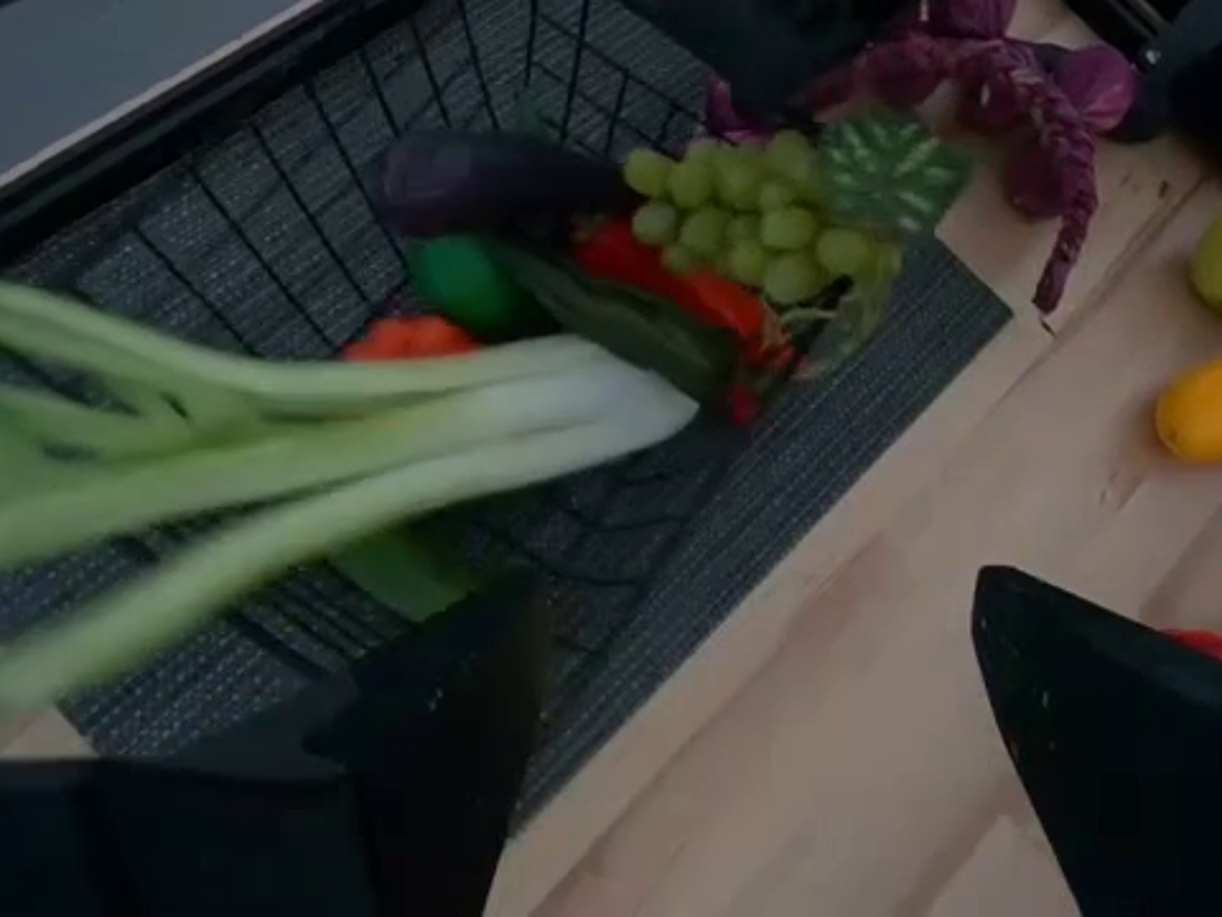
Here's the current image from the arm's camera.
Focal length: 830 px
Q1. If you measured the dark eggplant near column 462, row 182 with a tape, what would you get along its longest side (m)?
A1. 0.102 m

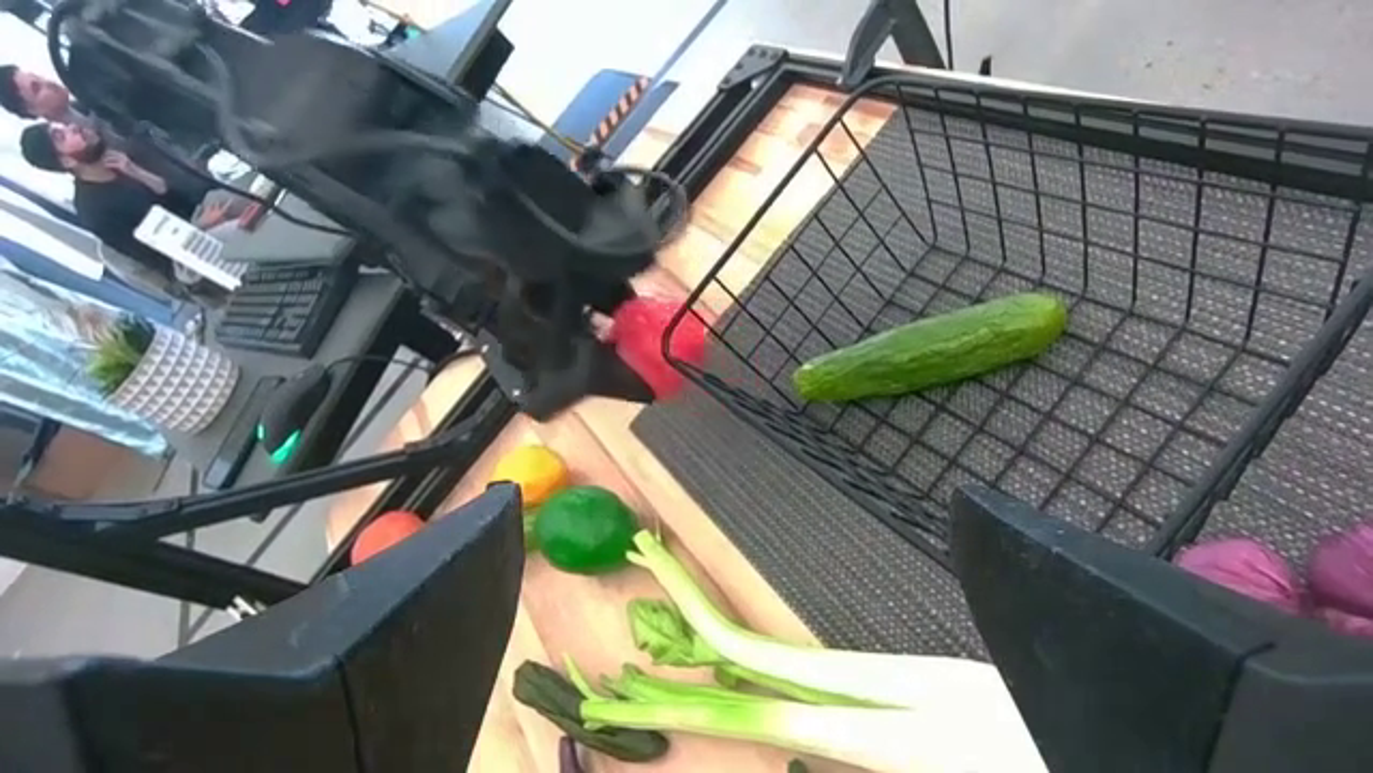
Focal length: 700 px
Q2. If you measured the green cucumber with a tape, what would you get along its longest side (m)?
A2. 0.163 m

